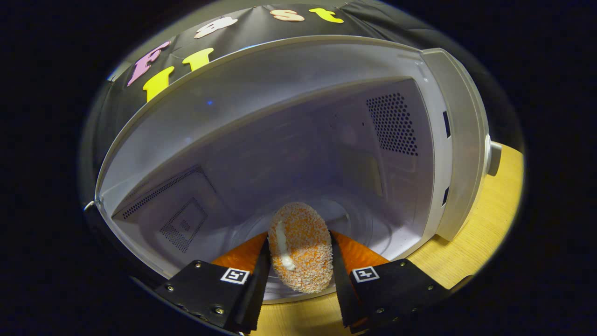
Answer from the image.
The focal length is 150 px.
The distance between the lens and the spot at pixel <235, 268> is 0.07 m.
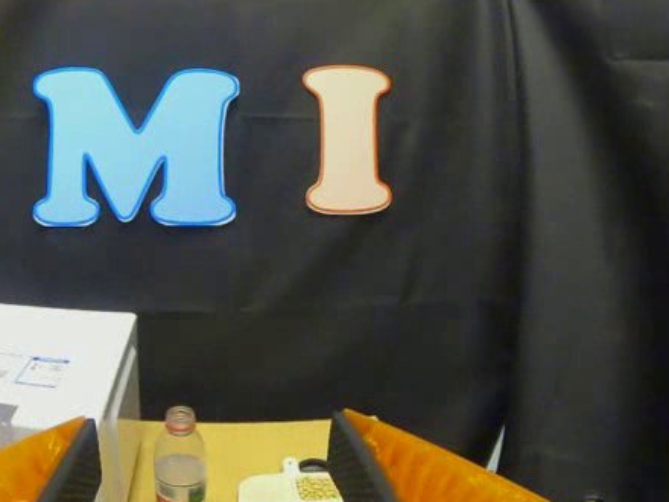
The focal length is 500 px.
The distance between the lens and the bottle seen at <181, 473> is 0.44 m.
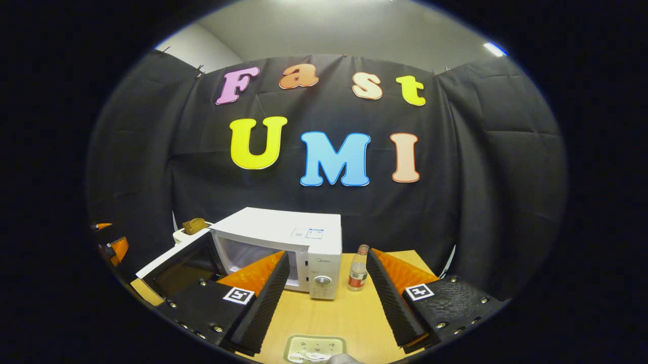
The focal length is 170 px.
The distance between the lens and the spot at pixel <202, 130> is 0.71 m.
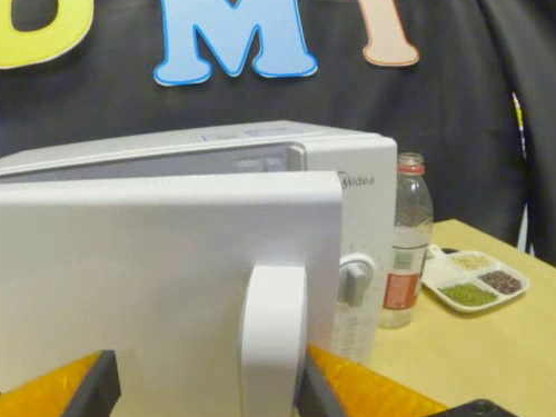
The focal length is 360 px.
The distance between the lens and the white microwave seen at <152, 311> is 0.15 m.
